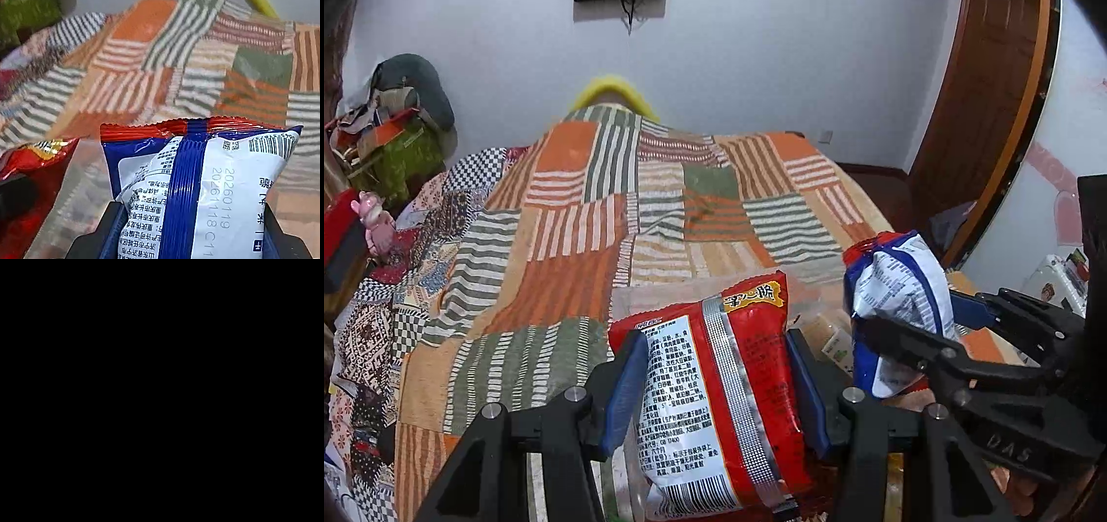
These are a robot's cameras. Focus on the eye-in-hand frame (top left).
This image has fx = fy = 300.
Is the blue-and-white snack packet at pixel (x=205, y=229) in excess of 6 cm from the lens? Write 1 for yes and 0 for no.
1

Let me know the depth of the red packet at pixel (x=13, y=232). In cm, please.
About 13.1 cm

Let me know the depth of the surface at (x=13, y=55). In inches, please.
About 44.3 in

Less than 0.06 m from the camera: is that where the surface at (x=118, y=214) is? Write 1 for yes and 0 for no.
0

